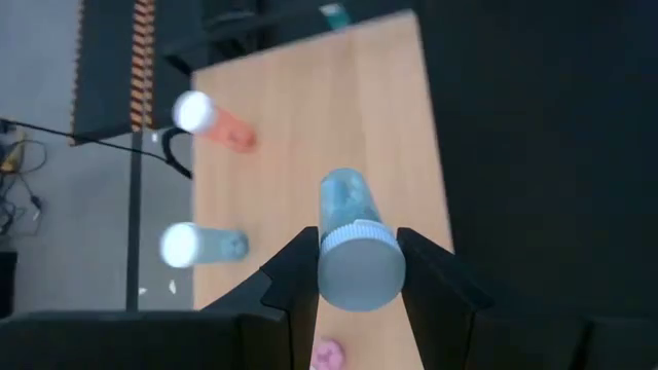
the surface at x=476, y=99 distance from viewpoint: 36.6 cm
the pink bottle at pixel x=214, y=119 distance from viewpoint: 21.7 cm
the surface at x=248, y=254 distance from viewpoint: 25.4 cm
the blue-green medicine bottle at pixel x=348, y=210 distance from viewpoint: 11.3 cm
